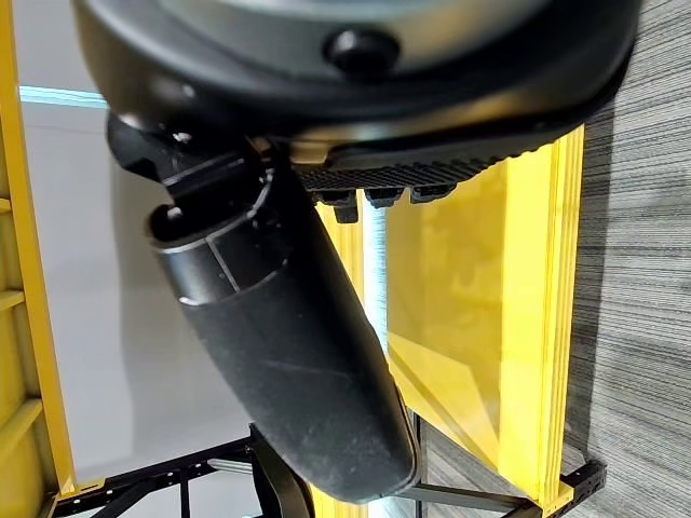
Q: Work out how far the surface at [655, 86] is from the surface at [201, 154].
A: 29.9 inches.
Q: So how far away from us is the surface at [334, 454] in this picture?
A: 3.4 inches.
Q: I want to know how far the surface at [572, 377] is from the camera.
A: 26.4 inches.
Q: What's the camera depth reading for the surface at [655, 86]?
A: 20.4 inches.
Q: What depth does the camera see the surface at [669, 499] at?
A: 21.1 inches.
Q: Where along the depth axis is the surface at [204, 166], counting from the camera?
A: 2.4 inches.
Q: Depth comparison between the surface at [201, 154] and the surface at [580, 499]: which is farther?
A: The surface at [580, 499].
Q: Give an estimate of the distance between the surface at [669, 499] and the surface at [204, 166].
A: 33.8 inches.
